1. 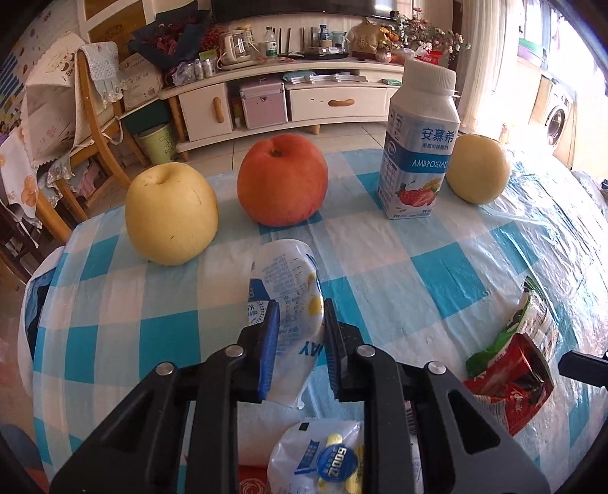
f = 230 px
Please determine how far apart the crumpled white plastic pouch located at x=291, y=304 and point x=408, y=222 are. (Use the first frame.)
13.8 centimeters.
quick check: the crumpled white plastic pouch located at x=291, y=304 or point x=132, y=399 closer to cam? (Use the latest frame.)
Point x=132, y=399.
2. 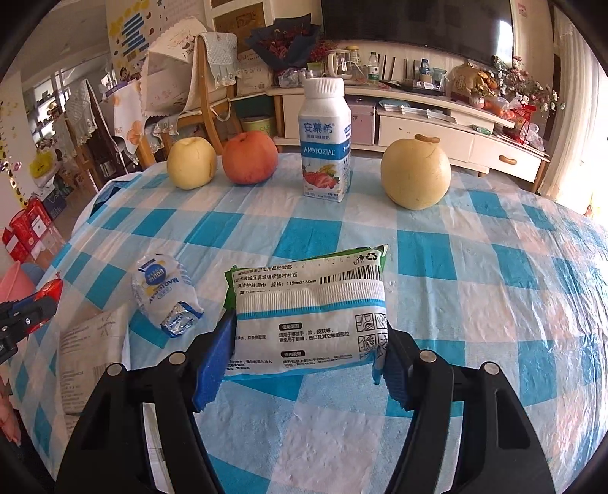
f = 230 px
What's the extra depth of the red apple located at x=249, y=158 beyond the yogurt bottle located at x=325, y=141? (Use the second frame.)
5.9 centimeters.
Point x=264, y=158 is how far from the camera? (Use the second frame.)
28.0 centimeters.
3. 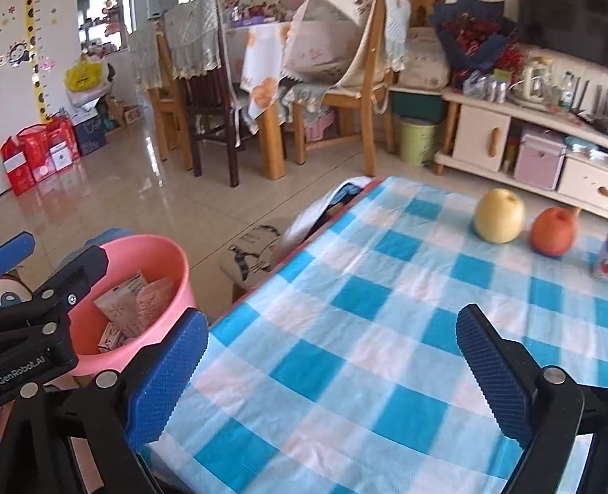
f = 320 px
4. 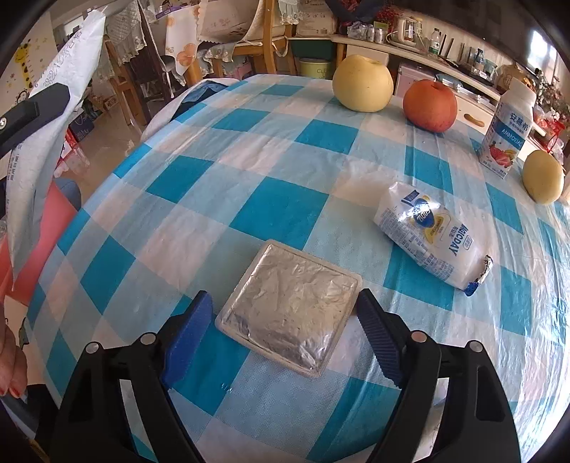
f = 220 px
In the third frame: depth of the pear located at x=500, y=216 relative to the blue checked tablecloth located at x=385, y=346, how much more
7.7 centimeters.
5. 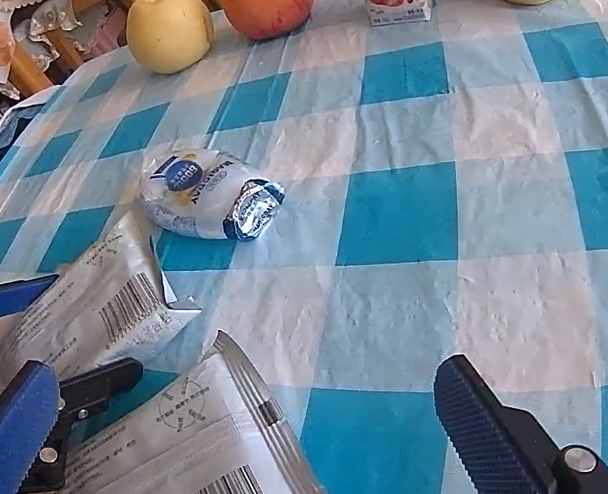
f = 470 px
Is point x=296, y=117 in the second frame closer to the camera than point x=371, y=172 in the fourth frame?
No.
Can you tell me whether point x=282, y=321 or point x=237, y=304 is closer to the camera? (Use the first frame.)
Point x=282, y=321.
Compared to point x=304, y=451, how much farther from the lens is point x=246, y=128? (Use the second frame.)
131.1 centimeters.
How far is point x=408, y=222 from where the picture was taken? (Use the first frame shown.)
19.4 centimeters.
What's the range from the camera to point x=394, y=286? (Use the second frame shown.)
17.8 centimeters.
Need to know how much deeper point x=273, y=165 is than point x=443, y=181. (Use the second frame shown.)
9.3 centimeters.
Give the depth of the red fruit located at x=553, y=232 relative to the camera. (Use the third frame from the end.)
36.2 centimeters.
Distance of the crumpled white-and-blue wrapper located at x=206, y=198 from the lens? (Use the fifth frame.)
23.7 centimeters.
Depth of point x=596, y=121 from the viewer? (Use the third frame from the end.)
93.7 centimeters.
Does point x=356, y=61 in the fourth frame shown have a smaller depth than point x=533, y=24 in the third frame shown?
Yes.
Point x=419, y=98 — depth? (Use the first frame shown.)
12.0 centimeters.
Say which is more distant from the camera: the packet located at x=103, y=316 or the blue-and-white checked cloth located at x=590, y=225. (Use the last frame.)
The packet.
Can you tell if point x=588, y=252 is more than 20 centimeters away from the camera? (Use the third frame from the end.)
Yes.
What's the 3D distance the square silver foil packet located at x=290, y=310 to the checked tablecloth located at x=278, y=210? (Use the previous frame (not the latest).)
8.0 centimeters.
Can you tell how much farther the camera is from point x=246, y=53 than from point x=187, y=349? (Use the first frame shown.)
72.3 centimeters.
